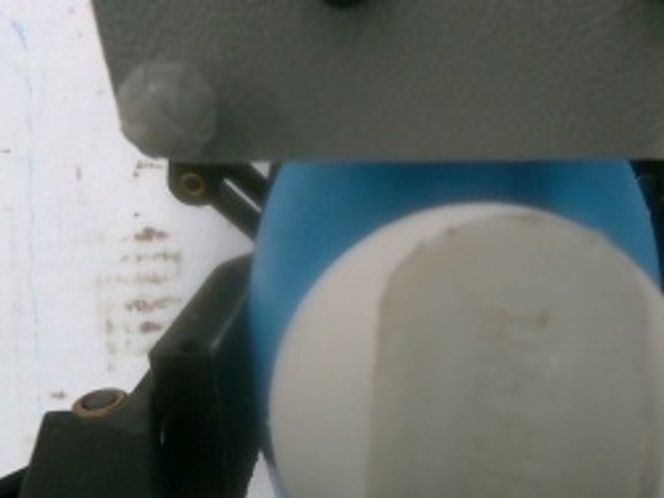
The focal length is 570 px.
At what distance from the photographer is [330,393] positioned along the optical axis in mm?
61

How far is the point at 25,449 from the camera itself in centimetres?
30.0

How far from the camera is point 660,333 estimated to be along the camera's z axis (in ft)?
0.197

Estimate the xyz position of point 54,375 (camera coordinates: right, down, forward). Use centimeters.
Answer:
(-14.0, 6.4, 29.8)

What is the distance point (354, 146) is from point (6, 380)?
11.79 inches

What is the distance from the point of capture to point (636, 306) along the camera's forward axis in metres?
0.060

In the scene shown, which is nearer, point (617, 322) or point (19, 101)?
point (617, 322)

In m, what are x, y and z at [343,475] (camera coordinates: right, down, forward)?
(0.001, 0.024, 0.060)

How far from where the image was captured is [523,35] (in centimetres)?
6.0

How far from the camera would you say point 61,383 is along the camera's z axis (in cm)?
29.7

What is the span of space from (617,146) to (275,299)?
0.045 meters

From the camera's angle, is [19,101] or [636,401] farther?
[19,101]

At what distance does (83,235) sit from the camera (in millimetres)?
295

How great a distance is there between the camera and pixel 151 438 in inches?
2.62

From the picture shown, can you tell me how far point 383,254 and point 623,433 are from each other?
3.2 cm

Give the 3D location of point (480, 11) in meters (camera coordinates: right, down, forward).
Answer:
(0.016, -0.025, 0.059)

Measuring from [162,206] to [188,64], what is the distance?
0.770 ft

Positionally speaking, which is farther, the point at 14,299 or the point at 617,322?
the point at 14,299

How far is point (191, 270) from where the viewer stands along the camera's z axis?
28.7cm
